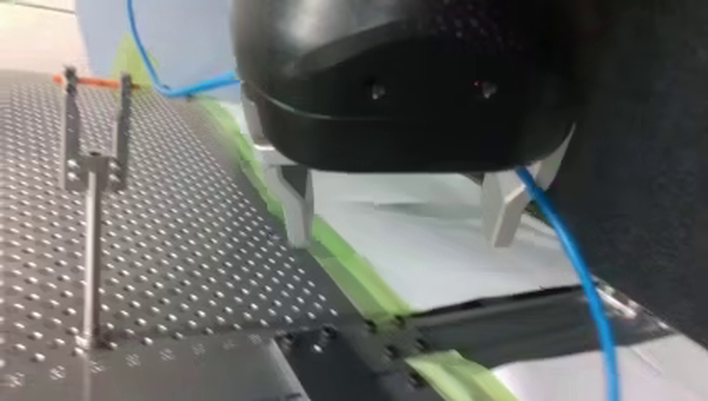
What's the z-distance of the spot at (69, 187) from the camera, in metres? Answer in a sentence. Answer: Measured from the camera, the spot at (69, 187) is 0.267 m away.
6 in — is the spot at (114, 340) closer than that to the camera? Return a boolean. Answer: false
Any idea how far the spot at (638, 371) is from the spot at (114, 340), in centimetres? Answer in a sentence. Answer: Between the spot at (638, 371) and the spot at (114, 340), the distance is 40.9 cm.
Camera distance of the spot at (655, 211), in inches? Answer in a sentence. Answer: The spot at (655, 211) is at a depth of 21.7 in.
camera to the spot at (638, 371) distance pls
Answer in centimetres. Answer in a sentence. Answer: The z-distance from the camera to the spot at (638, 371) is 43.1 cm.
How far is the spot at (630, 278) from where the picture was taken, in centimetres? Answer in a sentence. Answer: The range from the camera to the spot at (630, 278) is 57.6 cm.
